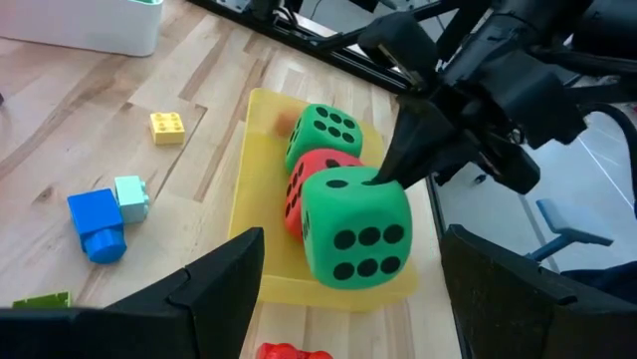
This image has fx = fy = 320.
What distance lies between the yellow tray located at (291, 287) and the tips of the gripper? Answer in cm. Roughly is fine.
21 cm

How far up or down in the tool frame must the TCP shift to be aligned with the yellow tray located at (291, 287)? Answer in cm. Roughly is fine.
14 cm down

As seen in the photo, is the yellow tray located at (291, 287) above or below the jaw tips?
below

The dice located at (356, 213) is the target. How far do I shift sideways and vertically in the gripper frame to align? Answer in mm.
15 mm to the right; 47 mm down

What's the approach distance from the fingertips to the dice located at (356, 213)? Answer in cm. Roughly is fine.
12 cm

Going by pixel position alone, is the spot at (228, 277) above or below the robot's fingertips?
below

